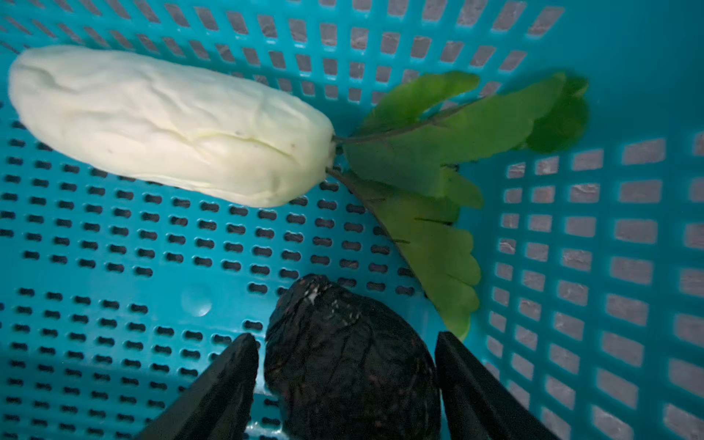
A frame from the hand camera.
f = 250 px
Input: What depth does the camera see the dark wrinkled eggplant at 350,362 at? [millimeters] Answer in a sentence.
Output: In this image, the depth of the dark wrinkled eggplant at 350,362 is roughly 75 millimetres.
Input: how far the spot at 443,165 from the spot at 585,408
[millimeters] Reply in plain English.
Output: Straight-line distance, the spot at 443,165 to the spot at 585,408: 85 millimetres.
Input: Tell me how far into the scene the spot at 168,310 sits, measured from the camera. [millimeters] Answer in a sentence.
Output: The spot at 168,310 has a depth from the camera of 129 millimetres.
